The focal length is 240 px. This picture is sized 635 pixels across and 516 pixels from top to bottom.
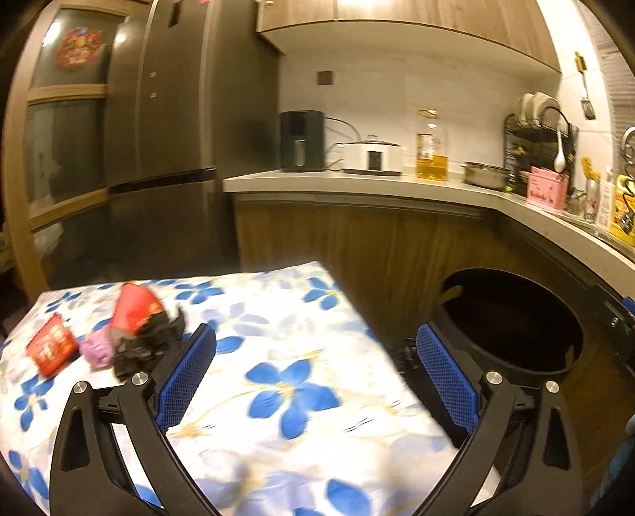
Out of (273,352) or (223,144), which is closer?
(273,352)

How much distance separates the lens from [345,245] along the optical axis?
33.68 inches

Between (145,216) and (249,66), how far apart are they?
0.798m

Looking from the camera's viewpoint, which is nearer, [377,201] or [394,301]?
[377,201]

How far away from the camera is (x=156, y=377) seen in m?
0.066

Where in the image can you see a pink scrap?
[96,349]

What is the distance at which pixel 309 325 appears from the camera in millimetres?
345

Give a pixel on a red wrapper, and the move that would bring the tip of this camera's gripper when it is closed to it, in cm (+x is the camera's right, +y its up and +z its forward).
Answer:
(134, 305), offset (-23.4, -2.4, 12.0)

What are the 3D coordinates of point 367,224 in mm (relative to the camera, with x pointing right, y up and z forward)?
(174, 117, 809)

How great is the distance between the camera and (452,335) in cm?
20.8

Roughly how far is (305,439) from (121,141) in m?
1.245

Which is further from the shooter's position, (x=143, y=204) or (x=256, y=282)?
(x=143, y=204)

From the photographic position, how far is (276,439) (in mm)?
170

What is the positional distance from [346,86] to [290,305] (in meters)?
1.242

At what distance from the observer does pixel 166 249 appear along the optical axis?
892mm

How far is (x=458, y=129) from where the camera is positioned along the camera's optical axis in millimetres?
1028

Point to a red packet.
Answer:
[52,349]

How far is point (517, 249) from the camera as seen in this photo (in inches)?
21.28

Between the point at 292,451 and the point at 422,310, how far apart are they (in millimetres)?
848

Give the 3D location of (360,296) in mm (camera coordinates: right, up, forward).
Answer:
(169, -139, 921)
